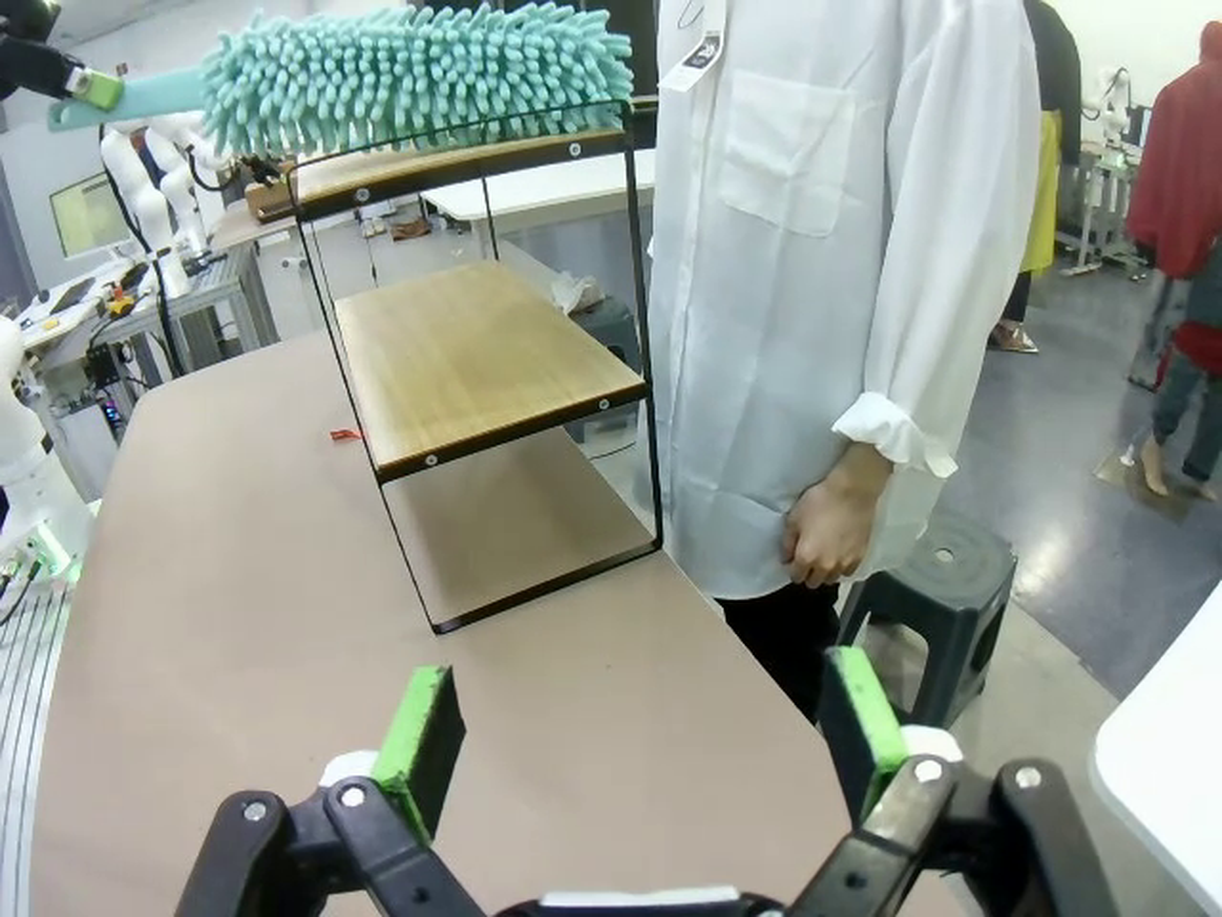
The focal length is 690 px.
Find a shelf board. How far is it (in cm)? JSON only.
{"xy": [468, 363], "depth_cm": 55.2}
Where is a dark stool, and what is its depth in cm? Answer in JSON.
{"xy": [951, 587], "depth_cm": 108.6}
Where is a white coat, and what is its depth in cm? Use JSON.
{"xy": [846, 199], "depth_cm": 51.8}
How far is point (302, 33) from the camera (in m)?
0.34
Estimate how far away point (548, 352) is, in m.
0.55
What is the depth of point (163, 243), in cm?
191.5
